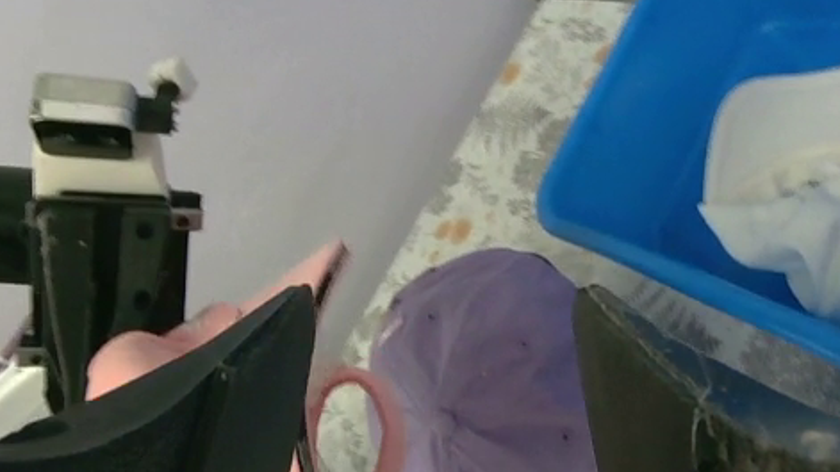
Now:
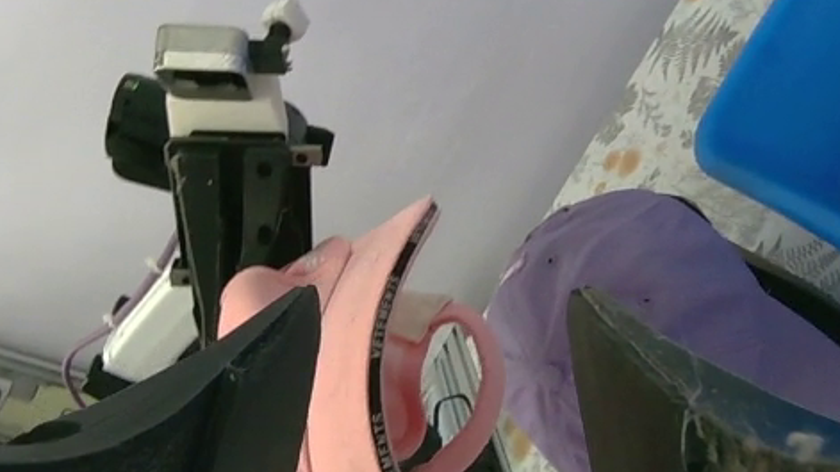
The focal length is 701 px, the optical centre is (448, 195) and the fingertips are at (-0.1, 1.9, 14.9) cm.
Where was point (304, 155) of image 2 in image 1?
[185, 219]
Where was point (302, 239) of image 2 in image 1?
[177, 308]
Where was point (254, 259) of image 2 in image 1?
[129, 324]
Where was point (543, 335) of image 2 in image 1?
[432, 386]
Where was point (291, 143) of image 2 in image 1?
[171, 206]
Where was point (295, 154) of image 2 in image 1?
[175, 217]
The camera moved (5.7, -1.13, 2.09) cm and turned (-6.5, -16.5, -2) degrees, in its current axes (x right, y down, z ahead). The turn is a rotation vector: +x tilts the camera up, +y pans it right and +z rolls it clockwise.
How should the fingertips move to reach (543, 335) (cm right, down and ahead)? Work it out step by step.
Match in image 1: (432, 386)
Lens distortion: small
Without the rotation = (432, 386) rotated by (6.5, 16.5, 2) degrees = (631, 310)
Shift in x = 631 - 543 = 88 px
Pixels from centre = 631 - 448 = 183 px
Depth = (focal length × move right - pixels from centre × move ahead) / shift = (701 × 5.7 - 183 × 2.09) / 88 = (3995.7 - 382.47) / 88 = 3613.23 / 88 = 41.1 cm
Right of the camera = (x - centre x) × depth / focal length = (543 - 448) × 41.1 / 701 = 5.6 cm
Down from the camera = (y - centre y) × depth / focal length = (335 - 195) × 41.1 / 701 = 8.2 cm
From the fingertips = (right, down, depth) - fingertips = (5.6, 8.2, 41.1) - (-0.1, 1.9, 14.9) = (5.7, 6.3, 26.2) cm
Between the fingers? no
